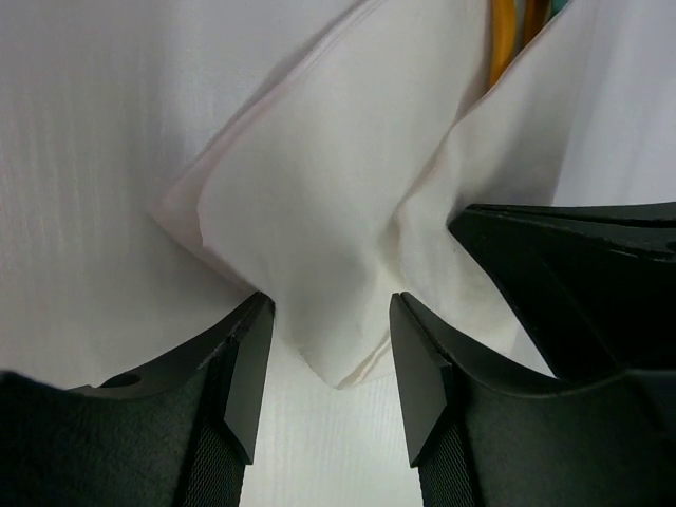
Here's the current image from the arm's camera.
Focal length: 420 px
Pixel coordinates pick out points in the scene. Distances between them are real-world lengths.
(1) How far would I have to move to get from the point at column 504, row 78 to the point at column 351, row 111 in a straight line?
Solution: approx. 66 mm
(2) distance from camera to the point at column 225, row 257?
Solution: approx. 139 mm
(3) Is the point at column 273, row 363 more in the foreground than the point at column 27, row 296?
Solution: no
